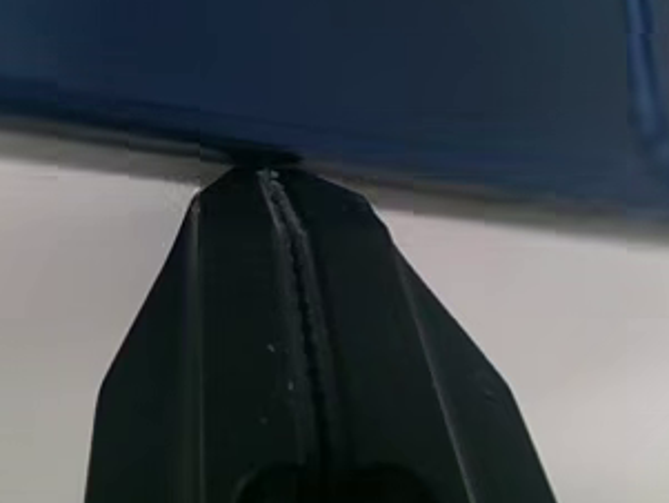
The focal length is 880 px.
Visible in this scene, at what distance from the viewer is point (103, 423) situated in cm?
6.4

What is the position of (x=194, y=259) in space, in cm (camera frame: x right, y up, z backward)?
(-1.2, -0.1, -7.2)

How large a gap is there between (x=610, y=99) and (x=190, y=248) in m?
0.070

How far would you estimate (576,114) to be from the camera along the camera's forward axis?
0.117 m

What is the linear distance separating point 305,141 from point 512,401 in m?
0.036

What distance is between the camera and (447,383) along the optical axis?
0.067m

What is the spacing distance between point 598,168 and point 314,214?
5.4 cm

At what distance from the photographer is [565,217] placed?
0.124 metres

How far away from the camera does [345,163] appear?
0.097 metres

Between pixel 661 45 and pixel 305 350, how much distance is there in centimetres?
8.6

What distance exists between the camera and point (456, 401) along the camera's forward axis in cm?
6.6

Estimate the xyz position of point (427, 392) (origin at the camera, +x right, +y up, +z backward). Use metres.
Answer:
(0.006, -0.010, -0.065)

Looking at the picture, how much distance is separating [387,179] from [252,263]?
3.5cm

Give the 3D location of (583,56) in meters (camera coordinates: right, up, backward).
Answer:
(0.032, 0.026, -0.119)

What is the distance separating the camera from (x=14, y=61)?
0.265ft

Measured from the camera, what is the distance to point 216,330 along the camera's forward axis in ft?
0.212

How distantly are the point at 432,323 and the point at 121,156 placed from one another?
1.53 inches

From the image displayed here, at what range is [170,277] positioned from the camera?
0.074 metres
